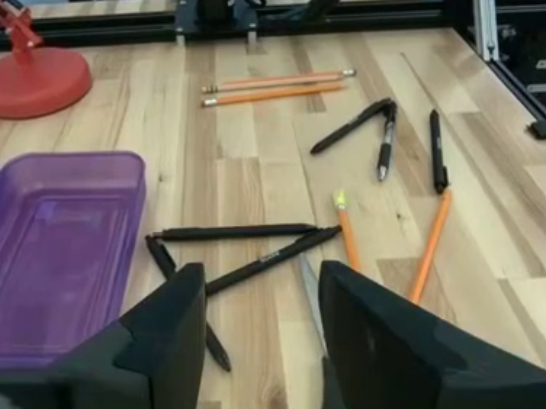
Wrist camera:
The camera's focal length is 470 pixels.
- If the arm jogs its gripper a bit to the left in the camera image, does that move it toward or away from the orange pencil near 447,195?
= away from
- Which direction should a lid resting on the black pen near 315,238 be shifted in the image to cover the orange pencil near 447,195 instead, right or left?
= right
